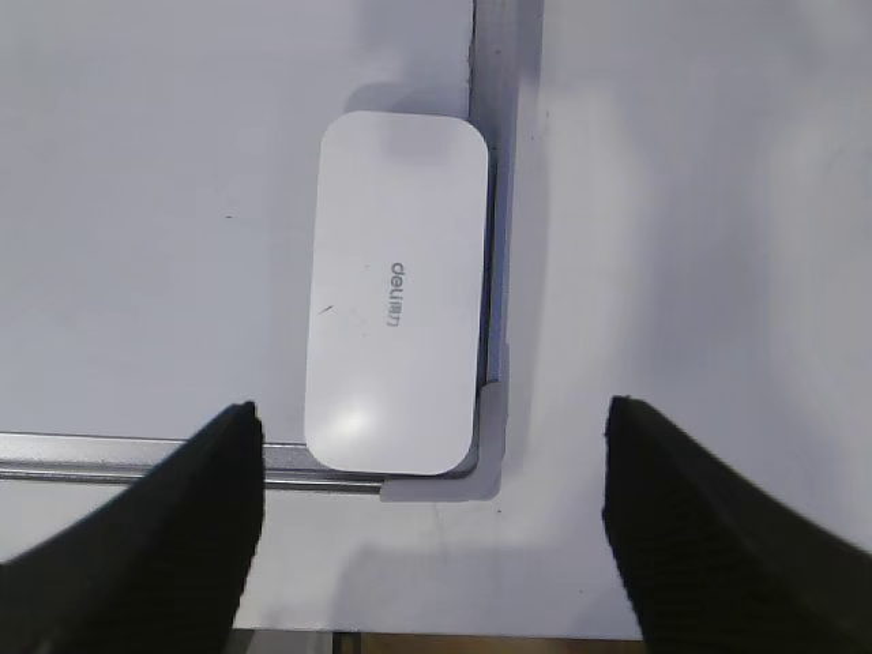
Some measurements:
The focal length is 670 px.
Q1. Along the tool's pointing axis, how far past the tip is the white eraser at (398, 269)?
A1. 12.3 cm

